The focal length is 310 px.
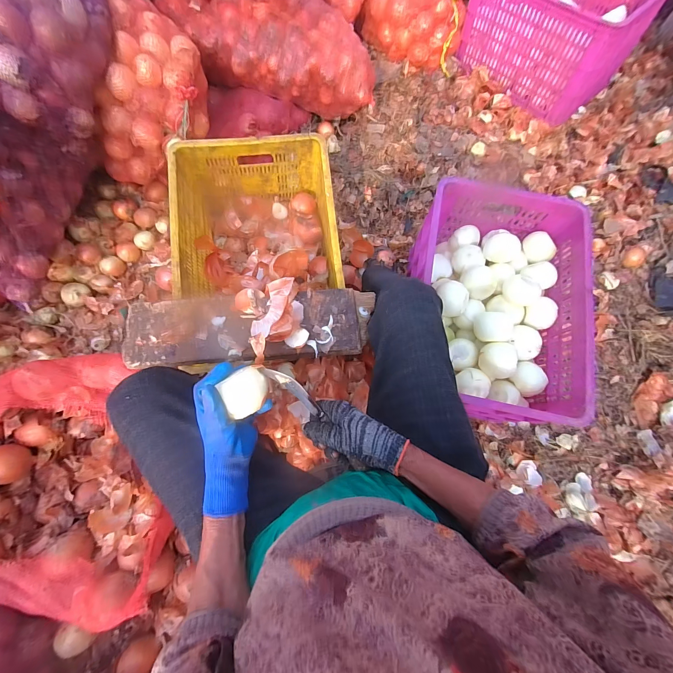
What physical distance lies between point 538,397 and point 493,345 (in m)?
0.20

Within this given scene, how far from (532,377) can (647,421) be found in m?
0.44

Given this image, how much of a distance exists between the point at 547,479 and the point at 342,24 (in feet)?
4.78

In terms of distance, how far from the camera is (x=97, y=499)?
677mm

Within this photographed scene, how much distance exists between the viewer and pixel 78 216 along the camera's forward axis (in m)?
0.94

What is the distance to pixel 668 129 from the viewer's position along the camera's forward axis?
99.2 centimetres

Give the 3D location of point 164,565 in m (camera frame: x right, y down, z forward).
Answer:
(-0.383, 0.509, 0.682)

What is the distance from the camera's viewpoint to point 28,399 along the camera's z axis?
62.3cm

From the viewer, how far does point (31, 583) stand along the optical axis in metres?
0.56

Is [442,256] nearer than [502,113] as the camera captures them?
Yes

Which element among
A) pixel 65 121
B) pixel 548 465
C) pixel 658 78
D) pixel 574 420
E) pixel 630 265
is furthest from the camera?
pixel 658 78

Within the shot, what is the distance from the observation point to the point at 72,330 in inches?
34.32

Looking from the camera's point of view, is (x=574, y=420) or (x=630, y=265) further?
(x=630, y=265)

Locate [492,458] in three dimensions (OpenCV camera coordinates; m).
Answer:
(0.422, 0.329, 0.827)

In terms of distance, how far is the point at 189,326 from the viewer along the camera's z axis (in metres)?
0.57

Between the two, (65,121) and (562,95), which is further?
(562,95)

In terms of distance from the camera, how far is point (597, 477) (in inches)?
33.02

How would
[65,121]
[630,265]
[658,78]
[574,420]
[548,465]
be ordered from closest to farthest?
[574,420]
[65,121]
[548,465]
[630,265]
[658,78]

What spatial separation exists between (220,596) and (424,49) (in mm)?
1598

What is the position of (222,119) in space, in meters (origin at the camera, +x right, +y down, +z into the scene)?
(-0.378, -0.721, 1.019)

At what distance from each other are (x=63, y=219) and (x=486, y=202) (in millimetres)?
1119

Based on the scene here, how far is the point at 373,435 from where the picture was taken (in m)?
0.40

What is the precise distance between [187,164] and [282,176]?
236 mm
